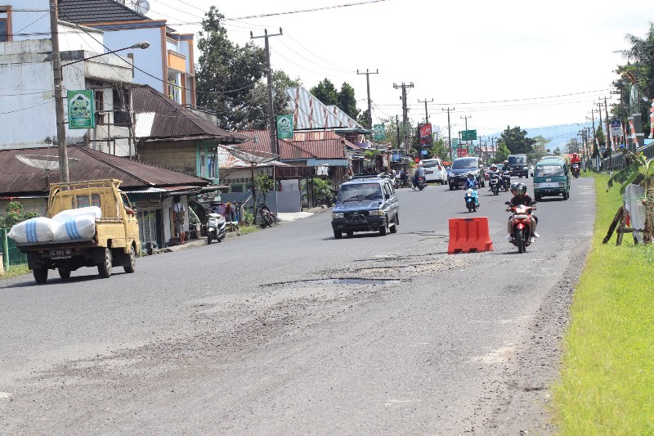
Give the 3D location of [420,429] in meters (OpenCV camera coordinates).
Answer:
(0.67, 1.51, 6.54)

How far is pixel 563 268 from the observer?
18.5 metres

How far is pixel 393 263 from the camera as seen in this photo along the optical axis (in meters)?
21.2

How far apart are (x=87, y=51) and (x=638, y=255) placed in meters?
29.2

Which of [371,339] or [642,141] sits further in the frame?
[642,141]

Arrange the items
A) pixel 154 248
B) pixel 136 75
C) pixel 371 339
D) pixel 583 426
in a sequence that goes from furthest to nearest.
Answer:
pixel 136 75 > pixel 154 248 > pixel 371 339 > pixel 583 426

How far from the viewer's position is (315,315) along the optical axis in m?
13.0

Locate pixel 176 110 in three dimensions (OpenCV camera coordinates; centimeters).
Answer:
(-844, -604, 5138)

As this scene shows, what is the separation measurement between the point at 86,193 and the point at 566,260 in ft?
39.3

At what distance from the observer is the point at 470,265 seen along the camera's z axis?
19.8 m

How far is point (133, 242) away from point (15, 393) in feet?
50.8

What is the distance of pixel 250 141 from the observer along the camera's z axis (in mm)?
73188

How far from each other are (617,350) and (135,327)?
262 inches

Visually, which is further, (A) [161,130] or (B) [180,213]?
(A) [161,130]

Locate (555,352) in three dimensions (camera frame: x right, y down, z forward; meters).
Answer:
(2.33, 1.37, 9.38)

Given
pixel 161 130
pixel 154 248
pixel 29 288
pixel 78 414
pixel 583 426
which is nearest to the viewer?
pixel 583 426

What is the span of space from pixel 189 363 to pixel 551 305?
575 cm

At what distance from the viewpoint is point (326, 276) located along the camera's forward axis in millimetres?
18625

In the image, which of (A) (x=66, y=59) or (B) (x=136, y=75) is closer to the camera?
(A) (x=66, y=59)

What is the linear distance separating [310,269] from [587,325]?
35.1 ft

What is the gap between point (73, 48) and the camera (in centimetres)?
4803

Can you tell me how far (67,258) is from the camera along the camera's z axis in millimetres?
21312

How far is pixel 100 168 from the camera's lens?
38.0 metres
